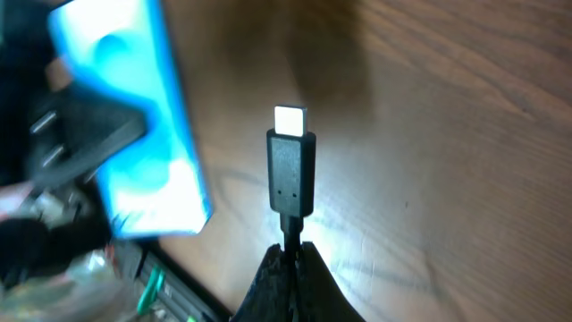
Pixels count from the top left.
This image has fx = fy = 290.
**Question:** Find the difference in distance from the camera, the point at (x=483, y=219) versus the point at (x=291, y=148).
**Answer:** roughly 17.8 cm

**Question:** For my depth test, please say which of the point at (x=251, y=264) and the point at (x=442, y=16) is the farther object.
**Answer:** the point at (x=251, y=264)

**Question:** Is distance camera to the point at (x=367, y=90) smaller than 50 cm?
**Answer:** yes

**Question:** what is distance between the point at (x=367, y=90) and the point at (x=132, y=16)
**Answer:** roughly 21.6 cm

